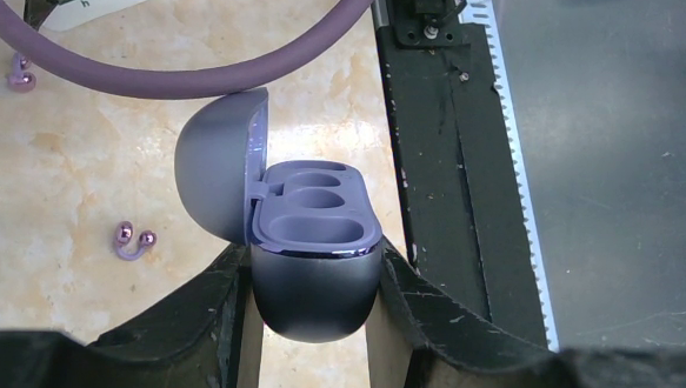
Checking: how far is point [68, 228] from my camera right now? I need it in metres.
Roughly 0.353 metres from the viewpoint.
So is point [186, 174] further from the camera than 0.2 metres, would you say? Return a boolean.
false
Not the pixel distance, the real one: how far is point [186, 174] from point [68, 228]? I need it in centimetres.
~30.6 centimetres
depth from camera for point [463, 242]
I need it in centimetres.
Its depth is about 45.6 centimetres.
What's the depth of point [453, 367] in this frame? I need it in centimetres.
It's 6.3 centimetres away.
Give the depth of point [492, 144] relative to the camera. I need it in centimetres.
Roughly 48.6 centimetres.
